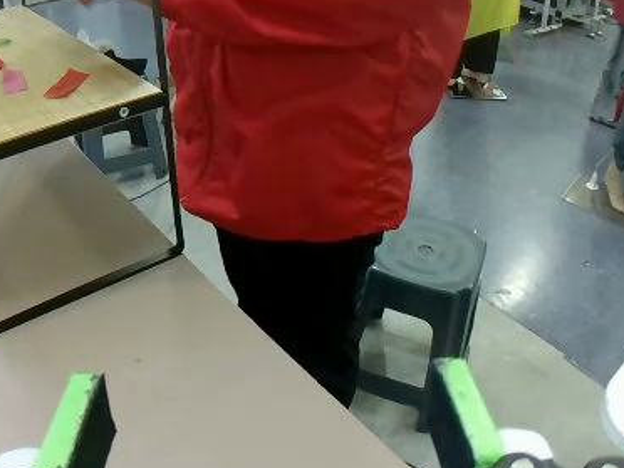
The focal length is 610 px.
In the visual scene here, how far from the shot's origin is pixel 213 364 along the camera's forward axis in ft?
1.47

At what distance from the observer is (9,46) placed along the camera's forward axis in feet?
1.81

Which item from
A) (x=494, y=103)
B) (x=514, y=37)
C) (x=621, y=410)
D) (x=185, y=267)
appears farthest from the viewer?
(x=514, y=37)

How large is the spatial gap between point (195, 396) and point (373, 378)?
1076 mm

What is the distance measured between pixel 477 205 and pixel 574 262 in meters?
0.45

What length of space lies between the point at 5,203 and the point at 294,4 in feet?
1.26

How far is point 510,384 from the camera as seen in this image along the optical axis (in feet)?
5.11

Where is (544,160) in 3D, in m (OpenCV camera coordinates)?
(1.059, -0.324, 2.597)

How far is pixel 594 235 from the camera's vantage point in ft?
7.05

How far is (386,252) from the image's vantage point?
4.329 ft

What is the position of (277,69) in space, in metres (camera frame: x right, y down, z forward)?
(-0.030, -0.153, 0.548)

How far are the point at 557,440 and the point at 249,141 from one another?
1.24 meters

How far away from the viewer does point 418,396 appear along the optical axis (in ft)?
4.64

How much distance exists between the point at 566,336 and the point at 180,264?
4.935 ft

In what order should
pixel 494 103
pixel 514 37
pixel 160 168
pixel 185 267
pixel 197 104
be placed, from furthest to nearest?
pixel 514 37, pixel 494 103, pixel 160 168, pixel 197 104, pixel 185 267

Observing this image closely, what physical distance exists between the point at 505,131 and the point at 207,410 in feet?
8.73

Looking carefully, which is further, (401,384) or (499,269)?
(499,269)

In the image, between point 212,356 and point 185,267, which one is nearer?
point 212,356

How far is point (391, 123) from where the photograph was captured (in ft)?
1.92

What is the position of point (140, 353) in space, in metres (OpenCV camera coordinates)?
(-0.133, 0.094, 0.453)

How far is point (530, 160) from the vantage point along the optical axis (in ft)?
8.50

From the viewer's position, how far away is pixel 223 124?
61.5 cm

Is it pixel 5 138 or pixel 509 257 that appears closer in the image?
pixel 5 138
